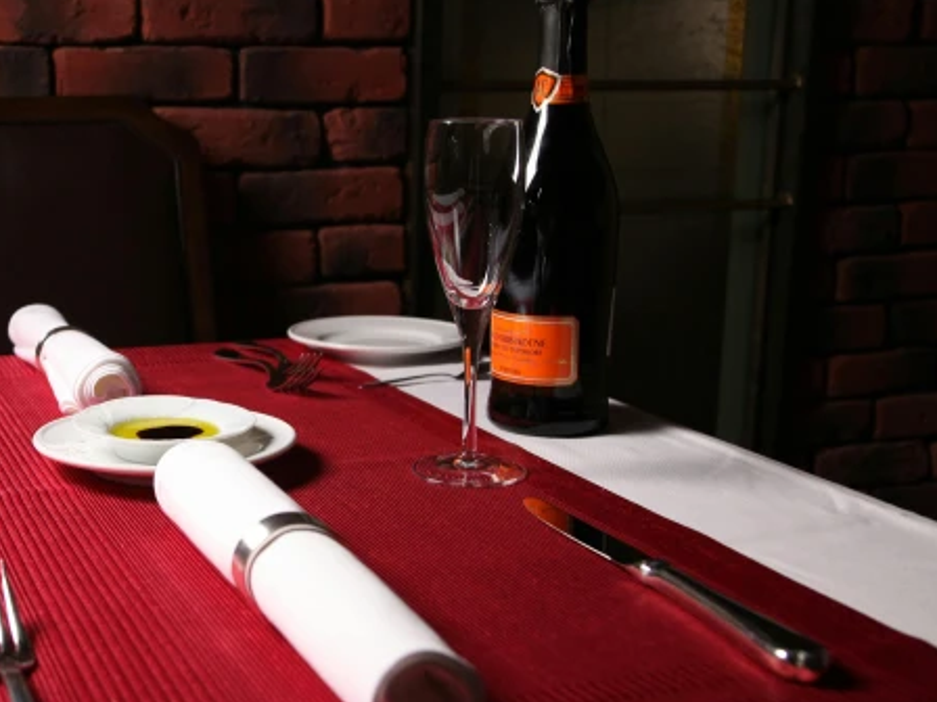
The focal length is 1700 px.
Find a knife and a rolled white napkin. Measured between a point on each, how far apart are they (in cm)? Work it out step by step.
Knife: pixel (697, 598), depth ≈ 77.9 cm
Rolled white napkin: pixel (323, 604), depth ≈ 71.1 cm
Gap across the image ≈ 17.5 cm
Depth gap = 77.9 - 71.1 = 6.8 cm
Straight-line distance = √(gap across the image² + depth gap²) = √(17.5² + 6.8²) = 18.8 cm
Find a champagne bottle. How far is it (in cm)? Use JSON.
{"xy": [557, 237], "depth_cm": 112.5}
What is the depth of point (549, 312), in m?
1.112
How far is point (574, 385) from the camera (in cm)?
111.4
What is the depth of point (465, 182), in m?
0.976
